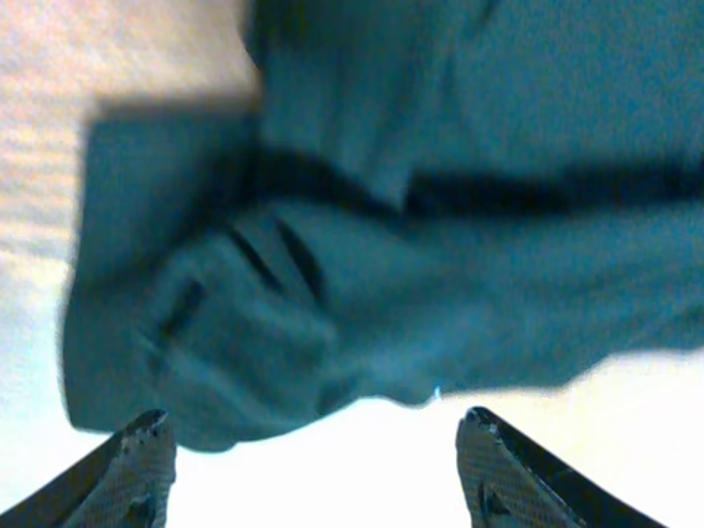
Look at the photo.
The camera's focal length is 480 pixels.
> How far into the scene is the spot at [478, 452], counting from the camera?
About 8.7 cm from the camera.
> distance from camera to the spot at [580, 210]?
It's about 25.7 cm away.
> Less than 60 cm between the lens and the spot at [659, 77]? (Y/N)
Y.
